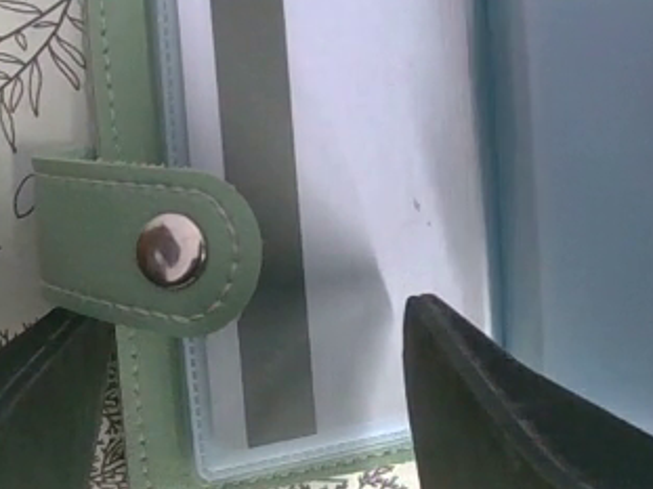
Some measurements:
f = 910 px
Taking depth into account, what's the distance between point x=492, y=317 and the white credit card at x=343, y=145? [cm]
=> It's about 4.5 centimetres.
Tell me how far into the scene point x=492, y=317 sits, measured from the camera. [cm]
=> Close to 17.1 centimetres.
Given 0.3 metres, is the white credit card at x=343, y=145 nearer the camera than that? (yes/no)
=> yes
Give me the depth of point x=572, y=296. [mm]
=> It's 160 millimetres away.
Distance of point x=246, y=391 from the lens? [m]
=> 0.152 metres or so.
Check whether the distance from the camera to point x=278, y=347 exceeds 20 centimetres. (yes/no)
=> no
